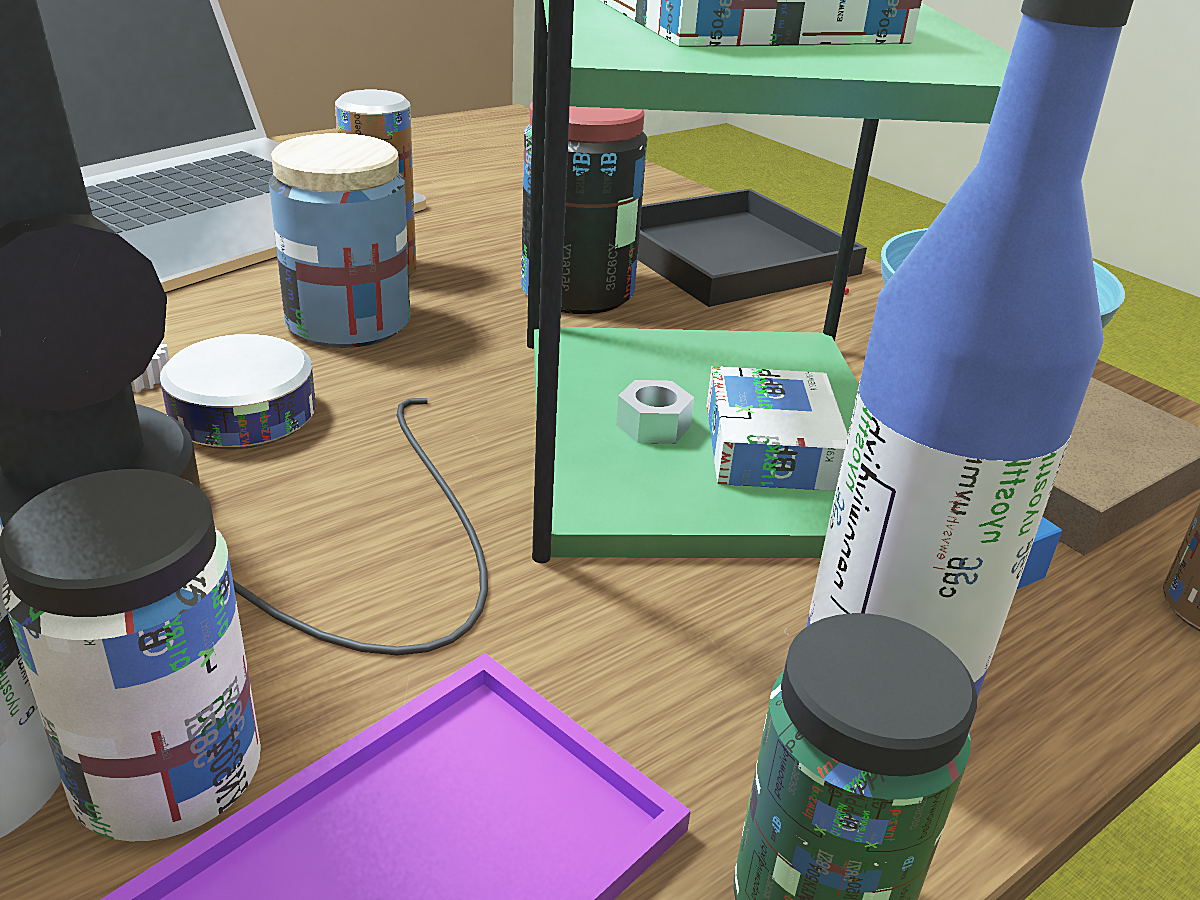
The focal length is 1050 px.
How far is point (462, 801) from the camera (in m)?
0.402
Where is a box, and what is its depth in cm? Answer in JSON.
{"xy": [775, 428], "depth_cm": 57.1}
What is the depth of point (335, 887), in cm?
36.8
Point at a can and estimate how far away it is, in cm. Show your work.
Position in the image: (239, 390)
Edges: (164, 400), (313, 383)
Size in the image = sqrt((313 - 164)**2 + (400 - 383)**2) = 150 px
Physical size ~ 8.2 cm
Depth = focal length * physical size / size in the image = 1050 * 8.2 / 150 = 57.4 cm
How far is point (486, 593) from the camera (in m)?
0.504
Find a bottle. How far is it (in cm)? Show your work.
Position in the image: (979, 359)
Edges: (883, 289), (1095, 363)
Size in the image = sqrt((1095 - 883)**2 + (363 - 289)**2) = 225 px
Physical size ~ 7.3 cm
Depth = focal length * physical size / size in the image = 1050 * 7.3 / 225 = 34.1 cm
